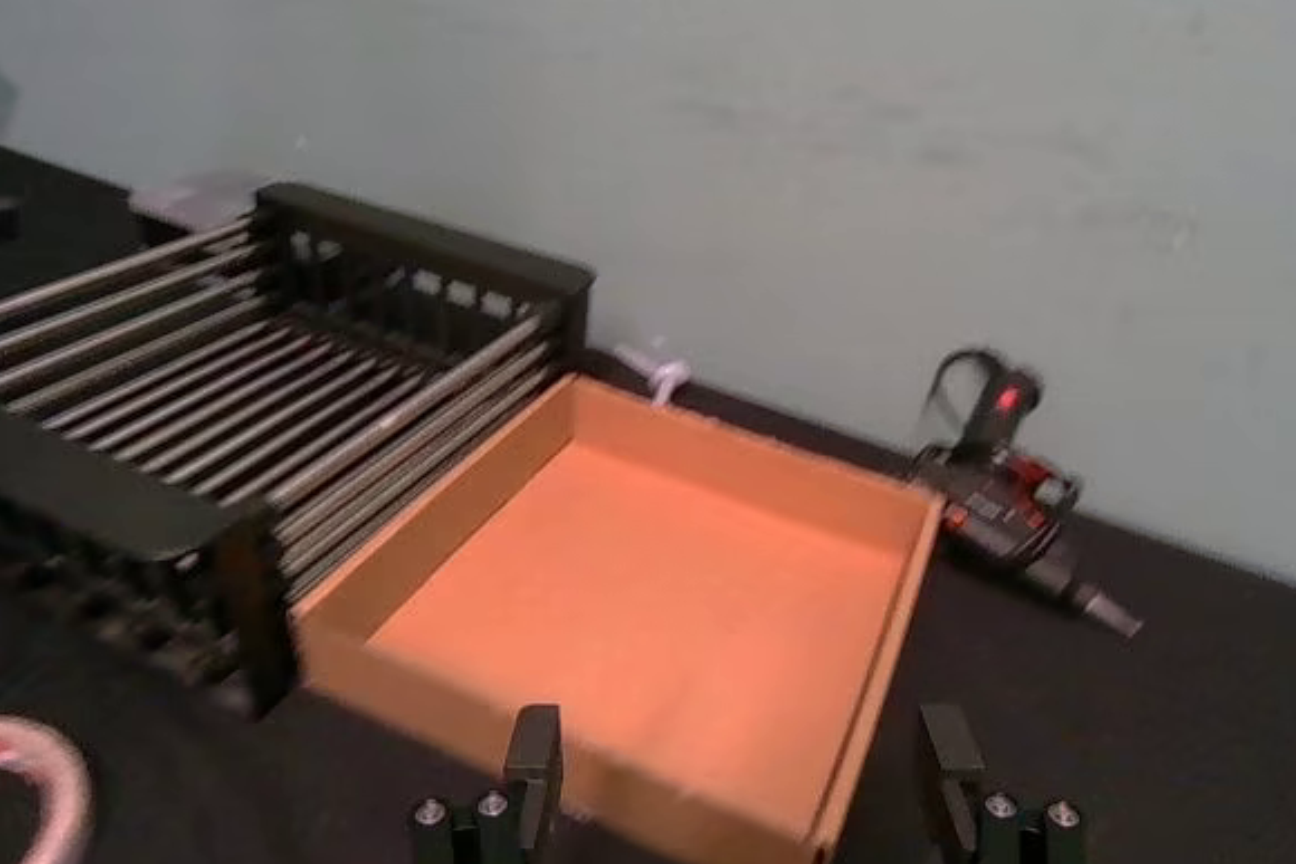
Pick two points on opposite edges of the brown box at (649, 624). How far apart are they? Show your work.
Real size ~ 20.1 cm
Opposite edges: (382, 529), (879, 706)
Size in pixels = sqrt((879 - 382)**2 + (706 - 529)**2) = 528 px
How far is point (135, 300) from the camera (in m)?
0.442
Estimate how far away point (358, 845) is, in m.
0.281
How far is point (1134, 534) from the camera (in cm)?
47.2
